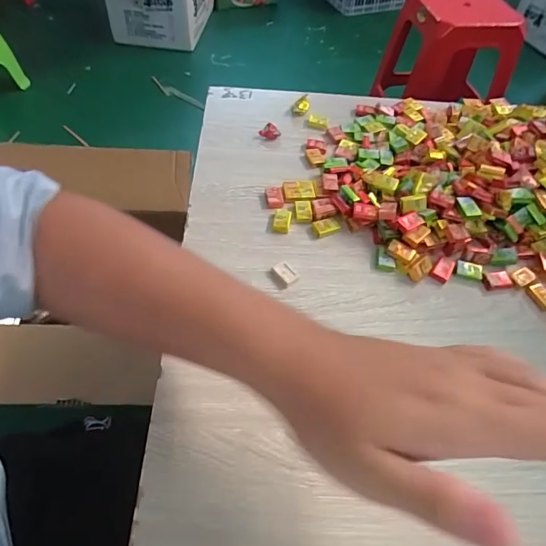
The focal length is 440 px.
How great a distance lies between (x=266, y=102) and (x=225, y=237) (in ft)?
0.816

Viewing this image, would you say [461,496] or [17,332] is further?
[17,332]

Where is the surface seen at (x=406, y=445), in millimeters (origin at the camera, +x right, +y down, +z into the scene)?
(58, 74, 196)

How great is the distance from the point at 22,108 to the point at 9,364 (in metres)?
1.427

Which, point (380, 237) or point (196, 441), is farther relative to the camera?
point (380, 237)

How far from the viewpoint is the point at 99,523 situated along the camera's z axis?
1.833ft

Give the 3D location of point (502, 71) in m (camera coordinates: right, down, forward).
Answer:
(0.726, -0.641, 1.338)

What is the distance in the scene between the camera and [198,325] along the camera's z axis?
26.6 cm

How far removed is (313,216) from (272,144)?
136 millimetres

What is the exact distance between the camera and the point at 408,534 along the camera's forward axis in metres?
0.313

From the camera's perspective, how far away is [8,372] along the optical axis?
2.273 feet

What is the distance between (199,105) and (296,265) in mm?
1495

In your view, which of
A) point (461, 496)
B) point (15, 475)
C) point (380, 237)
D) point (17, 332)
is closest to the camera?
point (461, 496)

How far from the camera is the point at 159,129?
191.5 cm

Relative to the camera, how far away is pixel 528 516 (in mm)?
327

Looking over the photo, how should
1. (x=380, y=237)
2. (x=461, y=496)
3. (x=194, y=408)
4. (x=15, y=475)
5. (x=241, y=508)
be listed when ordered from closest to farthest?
(x=461, y=496), (x=241, y=508), (x=194, y=408), (x=380, y=237), (x=15, y=475)

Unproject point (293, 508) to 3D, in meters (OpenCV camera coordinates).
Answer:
(0.014, 0.162, 0.315)

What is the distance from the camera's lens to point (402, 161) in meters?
0.516

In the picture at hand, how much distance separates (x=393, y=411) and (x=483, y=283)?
290 millimetres

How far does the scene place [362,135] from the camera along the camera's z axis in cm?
55.3

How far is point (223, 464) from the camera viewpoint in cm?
32.8

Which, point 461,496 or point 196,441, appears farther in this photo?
point 196,441

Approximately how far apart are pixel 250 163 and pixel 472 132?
274mm
